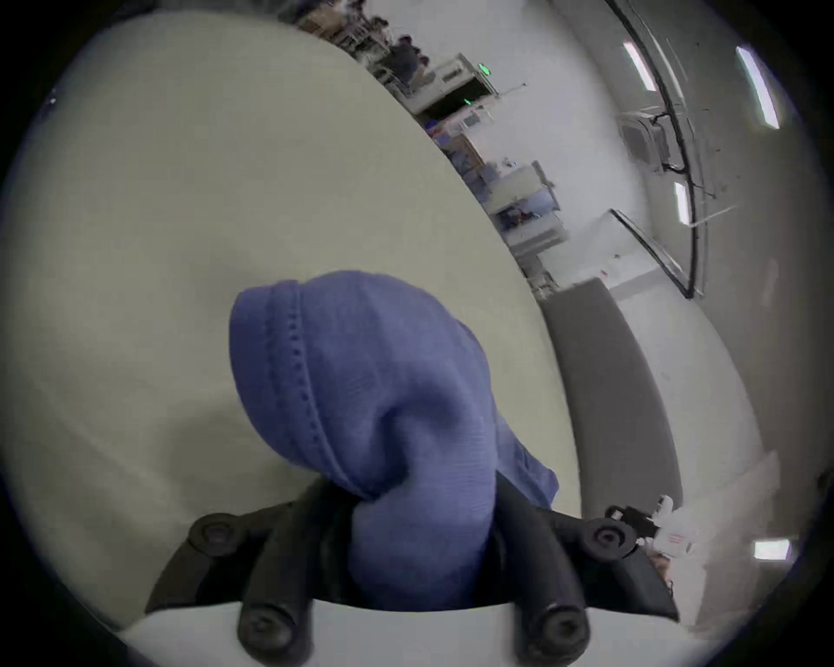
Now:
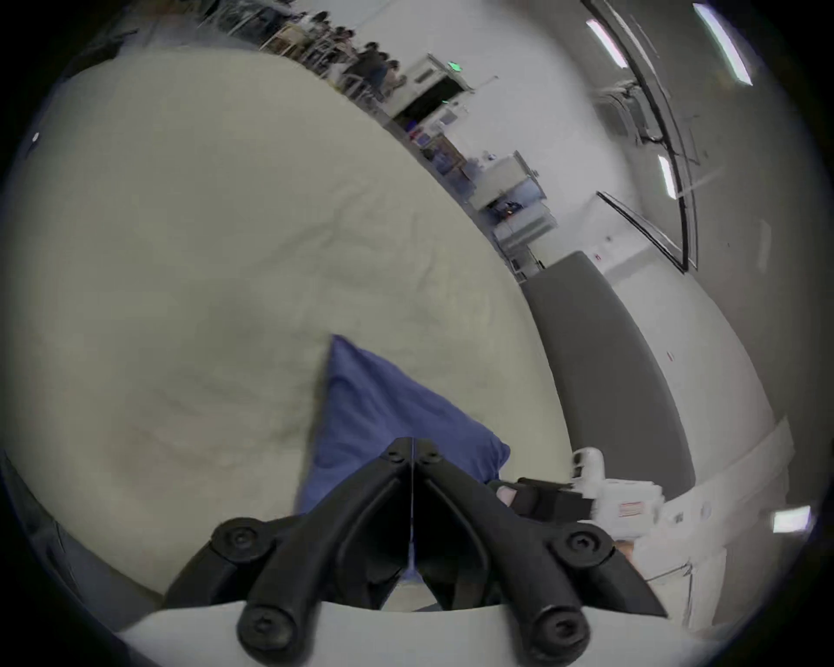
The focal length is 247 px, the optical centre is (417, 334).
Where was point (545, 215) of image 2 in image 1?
[557, 226]
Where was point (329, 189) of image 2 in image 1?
[417, 224]
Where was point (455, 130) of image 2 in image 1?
[477, 132]
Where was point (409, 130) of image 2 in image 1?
[428, 128]
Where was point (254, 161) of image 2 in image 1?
[356, 188]
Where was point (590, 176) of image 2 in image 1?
[606, 193]
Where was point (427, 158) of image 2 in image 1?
[449, 158]
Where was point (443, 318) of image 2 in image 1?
[501, 356]
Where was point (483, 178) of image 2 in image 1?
[499, 183]
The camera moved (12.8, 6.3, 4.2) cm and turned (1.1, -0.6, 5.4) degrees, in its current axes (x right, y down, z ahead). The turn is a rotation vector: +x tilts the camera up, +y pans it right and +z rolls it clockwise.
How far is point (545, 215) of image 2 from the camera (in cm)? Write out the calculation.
Same point in image 1: (557, 226)
Lens distortion: too large to triangulate
Depth ≈ 567.1 cm
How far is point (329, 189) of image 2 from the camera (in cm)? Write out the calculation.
Same point in image 1: (417, 224)
Lens distortion: too large to triangulate
Depth ≈ 33.3 cm
